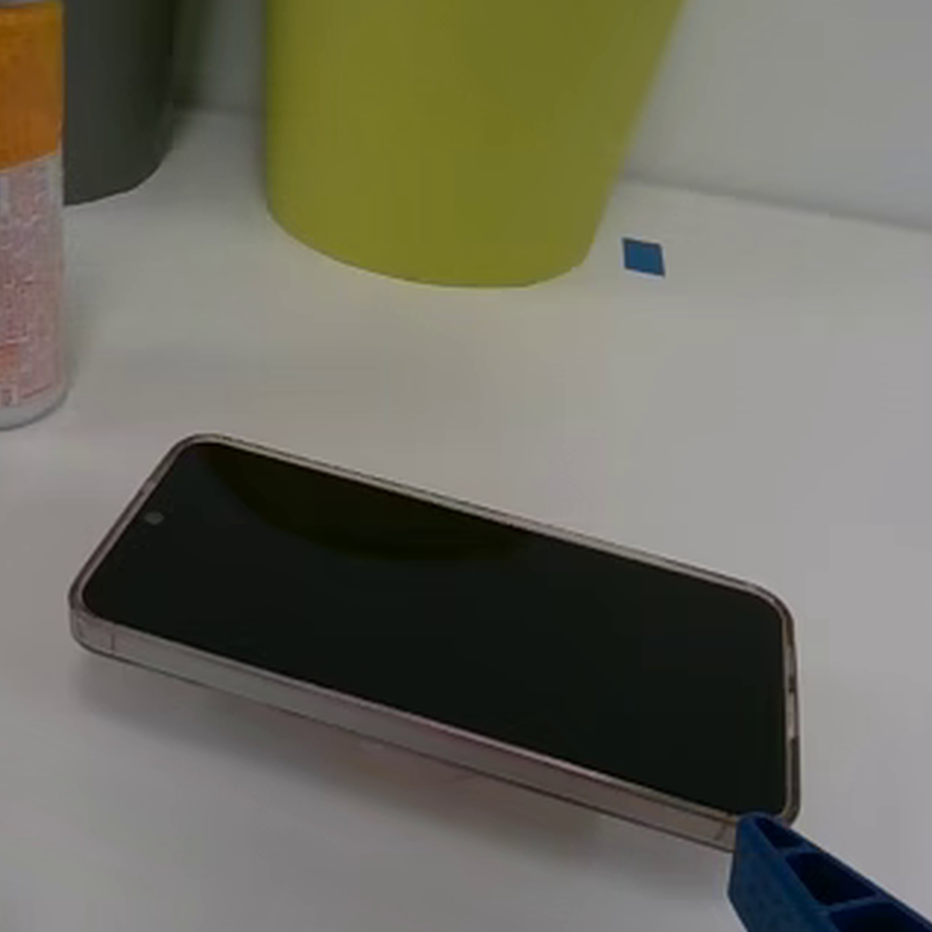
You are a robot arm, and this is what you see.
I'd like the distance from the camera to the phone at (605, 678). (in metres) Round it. 0.26 metres
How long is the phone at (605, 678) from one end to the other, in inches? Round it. 6 inches
